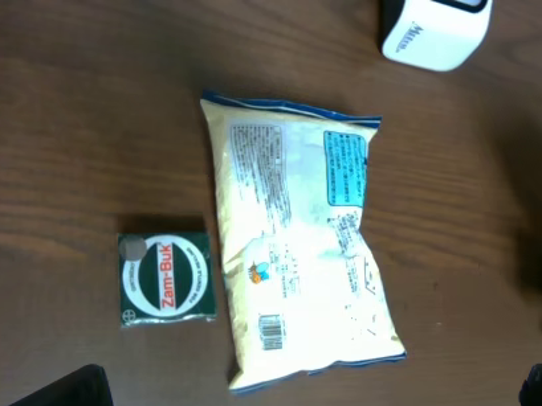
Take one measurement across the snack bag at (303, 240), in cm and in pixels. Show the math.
Actual size: about 19.5 cm
Endpoints: (290, 103), (317, 369)
Size in the image = sqrt((317 - 290)^2 + (369 - 103)^2) = 267 px
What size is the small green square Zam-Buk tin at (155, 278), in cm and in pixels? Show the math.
Actual size: about 5.9 cm
Endpoints: (121, 280), (211, 277)
Size in the image = sqrt((211 - 121)^2 + (280 - 277)^2) = 90 px
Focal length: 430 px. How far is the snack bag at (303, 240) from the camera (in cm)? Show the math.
Depth = focal length * actual size / size in the image = 430 * 19.5 / 267 = 31.4 cm
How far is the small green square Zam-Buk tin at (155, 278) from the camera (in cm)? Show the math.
Depth = focal length * actual size / size in the image = 430 * 5.9 / 90 = 28.2 cm
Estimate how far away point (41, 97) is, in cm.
30.8
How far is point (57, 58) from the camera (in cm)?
31.6
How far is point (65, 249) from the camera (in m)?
0.298
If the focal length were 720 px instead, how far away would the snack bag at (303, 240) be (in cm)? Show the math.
Depth = focal length * actual size / size in the image = 720 * 19.5 / 267 = 52.6 cm
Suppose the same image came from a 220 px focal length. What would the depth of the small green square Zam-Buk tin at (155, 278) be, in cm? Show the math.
Depth = focal length * actual size / size in the image = 220 * 5.9 / 90 = 14.4 cm
